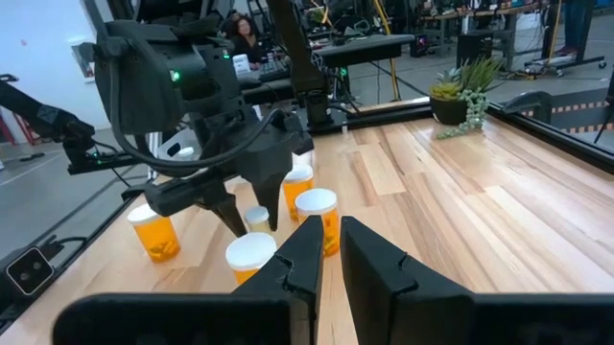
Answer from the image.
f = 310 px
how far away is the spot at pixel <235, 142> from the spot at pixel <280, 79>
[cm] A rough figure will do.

92 cm.

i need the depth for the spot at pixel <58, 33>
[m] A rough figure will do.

3.72 m.

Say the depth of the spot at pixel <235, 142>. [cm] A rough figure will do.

29 cm.

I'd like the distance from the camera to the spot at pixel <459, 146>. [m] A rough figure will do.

0.56 m.

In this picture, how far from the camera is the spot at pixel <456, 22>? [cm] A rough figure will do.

421 cm.

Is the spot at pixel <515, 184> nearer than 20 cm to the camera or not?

No.

